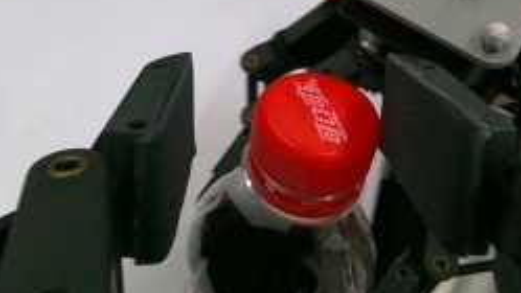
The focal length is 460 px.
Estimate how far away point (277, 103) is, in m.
0.110
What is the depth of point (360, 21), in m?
0.127
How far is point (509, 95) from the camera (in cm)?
14.8
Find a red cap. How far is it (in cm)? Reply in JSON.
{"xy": [312, 139], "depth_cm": 10.3}
